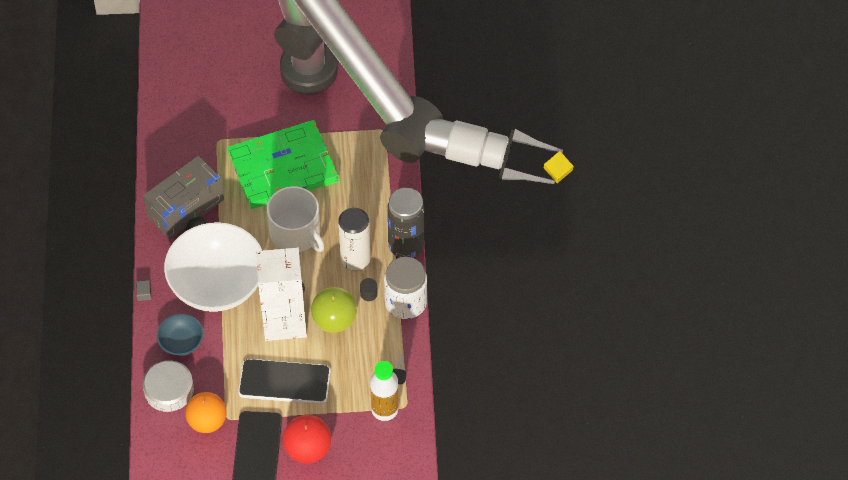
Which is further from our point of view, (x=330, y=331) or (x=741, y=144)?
(x=741, y=144)

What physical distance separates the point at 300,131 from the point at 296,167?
7.9 centimetres

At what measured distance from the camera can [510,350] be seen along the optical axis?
15.509 ft

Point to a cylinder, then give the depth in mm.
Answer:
[368,289], 3856 mm

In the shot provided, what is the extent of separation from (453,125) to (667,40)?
137.7 centimetres

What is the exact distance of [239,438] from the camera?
3729 millimetres

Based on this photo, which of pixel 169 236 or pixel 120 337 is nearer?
pixel 169 236

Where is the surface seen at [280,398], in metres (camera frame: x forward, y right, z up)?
(3.769, -0.245, -0.271)

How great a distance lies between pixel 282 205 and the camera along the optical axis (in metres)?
3.951

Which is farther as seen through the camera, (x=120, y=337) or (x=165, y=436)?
(x=120, y=337)

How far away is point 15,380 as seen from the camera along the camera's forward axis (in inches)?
172.01

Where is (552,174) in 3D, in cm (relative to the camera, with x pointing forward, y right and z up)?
(391.1, 22.8, 11.6)

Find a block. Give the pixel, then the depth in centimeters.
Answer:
(143,290), 386.8 centimeters

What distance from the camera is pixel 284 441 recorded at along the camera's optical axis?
12.077ft

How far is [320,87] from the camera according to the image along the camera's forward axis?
13.444 ft

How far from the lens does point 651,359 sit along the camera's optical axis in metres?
4.716

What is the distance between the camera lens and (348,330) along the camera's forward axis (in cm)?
384.8

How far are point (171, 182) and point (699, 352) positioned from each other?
1.359 m

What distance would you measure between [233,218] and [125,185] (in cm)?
103.5
